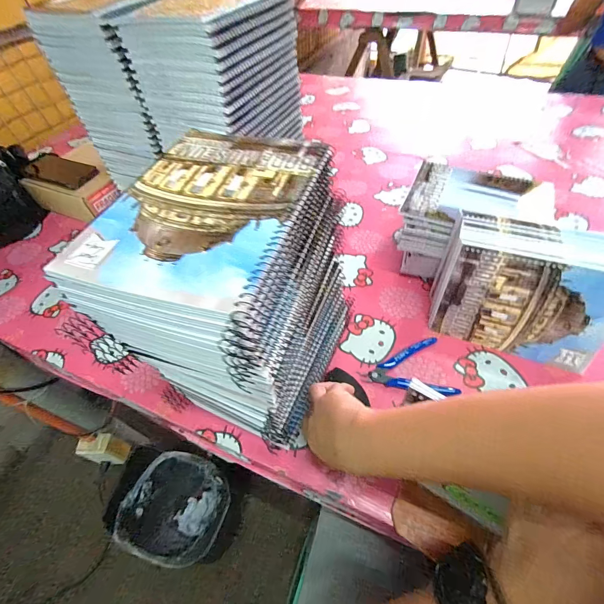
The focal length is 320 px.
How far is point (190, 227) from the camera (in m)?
0.251
